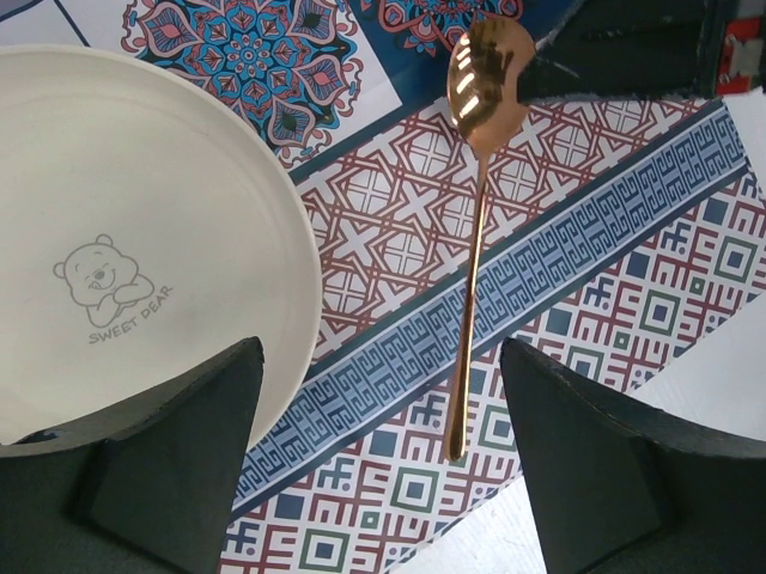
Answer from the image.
**Question:** How far ahead, along the approach direction, is the copper spoon located at (491, 54) from the gripper fingers? In cm, please. Roughly is fine.
**Answer:** around 13 cm

**Question:** How far ahead, along the approach direction, is the white plate located at (139, 188) from the gripper fingers? In cm, please. Roughly is fine.
**Answer:** around 9 cm

**Question:** hmm, the copper spoon located at (491, 54)... left of my hand or right?
**Answer:** right

